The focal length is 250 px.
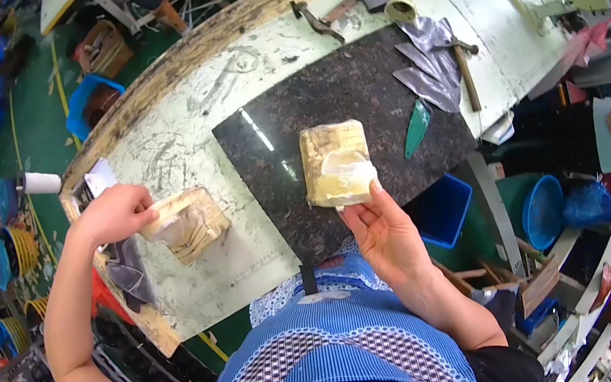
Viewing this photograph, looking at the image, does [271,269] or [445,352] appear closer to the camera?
[445,352]

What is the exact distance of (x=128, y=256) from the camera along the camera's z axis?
48.3 centimetres

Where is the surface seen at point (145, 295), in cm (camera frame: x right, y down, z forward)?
(-41.2, 26.2, 50.9)

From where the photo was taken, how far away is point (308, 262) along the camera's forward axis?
0.507m

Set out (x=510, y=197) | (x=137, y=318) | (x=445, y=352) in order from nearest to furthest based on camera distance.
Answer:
(x=445, y=352) → (x=137, y=318) → (x=510, y=197)

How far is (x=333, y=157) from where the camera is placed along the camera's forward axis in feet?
1.142

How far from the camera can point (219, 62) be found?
0.497 metres

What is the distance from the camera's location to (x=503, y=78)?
50.8 cm

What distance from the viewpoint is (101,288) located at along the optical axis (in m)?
0.659

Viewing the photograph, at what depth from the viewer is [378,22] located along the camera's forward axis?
1.622ft

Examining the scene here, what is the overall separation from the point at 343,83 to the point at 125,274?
25.48 inches

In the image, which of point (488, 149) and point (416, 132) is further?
point (488, 149)

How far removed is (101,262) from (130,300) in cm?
12.5

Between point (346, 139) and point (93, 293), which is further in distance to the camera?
point (93, 293)

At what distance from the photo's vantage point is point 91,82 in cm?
98.5

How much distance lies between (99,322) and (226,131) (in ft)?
4.278

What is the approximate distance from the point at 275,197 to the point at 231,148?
135 millimetres

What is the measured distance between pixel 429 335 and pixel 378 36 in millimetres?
571

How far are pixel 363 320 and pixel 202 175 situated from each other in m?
0.430

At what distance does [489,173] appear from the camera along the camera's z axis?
3.733 feet

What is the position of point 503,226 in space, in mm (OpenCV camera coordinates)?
(1081, 174, 1056)

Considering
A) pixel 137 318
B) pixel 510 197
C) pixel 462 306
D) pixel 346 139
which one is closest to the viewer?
pixel 462 306

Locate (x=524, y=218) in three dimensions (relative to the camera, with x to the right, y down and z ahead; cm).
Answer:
(150.7, 16.4, 123.7)
